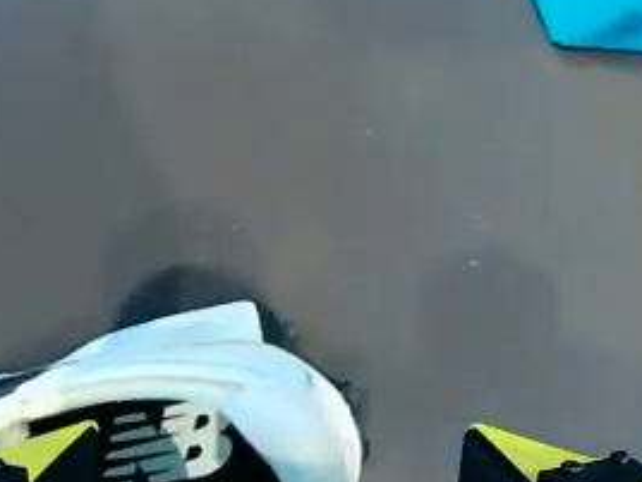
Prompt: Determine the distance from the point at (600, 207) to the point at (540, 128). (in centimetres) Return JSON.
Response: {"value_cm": 6}

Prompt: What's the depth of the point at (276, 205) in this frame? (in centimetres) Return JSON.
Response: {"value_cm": 22}

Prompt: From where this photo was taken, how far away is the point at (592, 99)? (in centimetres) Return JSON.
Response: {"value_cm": 28}

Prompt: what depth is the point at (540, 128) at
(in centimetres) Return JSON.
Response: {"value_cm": 26}

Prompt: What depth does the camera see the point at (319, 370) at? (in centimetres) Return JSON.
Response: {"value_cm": 22}

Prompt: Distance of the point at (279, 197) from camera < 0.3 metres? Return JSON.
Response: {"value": true}

